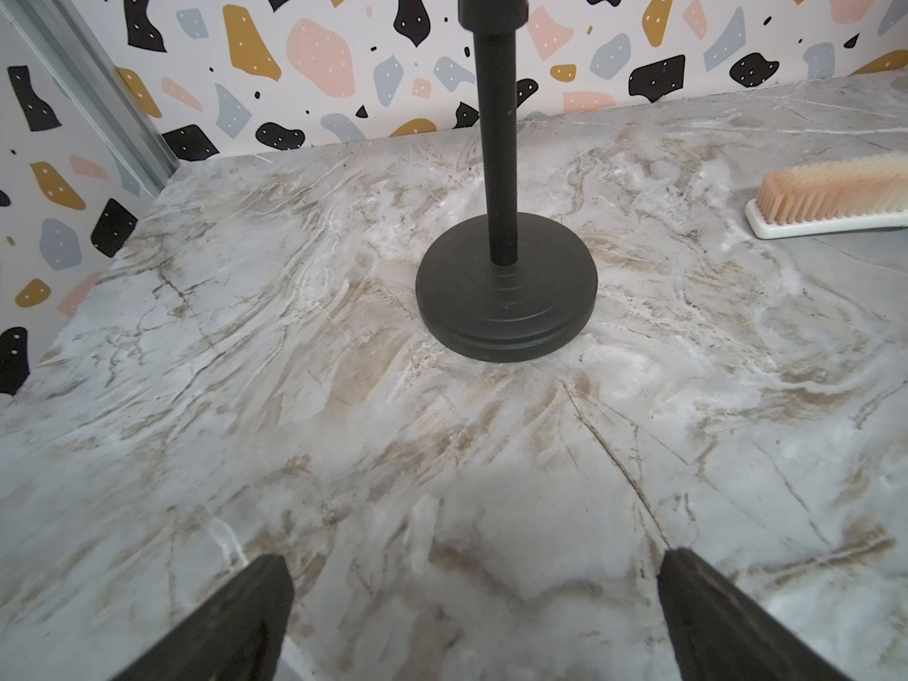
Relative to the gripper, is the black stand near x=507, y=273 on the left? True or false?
False.

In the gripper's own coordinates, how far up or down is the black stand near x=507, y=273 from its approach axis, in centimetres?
Shift 2.5 cm up.

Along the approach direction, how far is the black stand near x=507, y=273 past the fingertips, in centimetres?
Roughly 16.3 cm ahead of the tips.

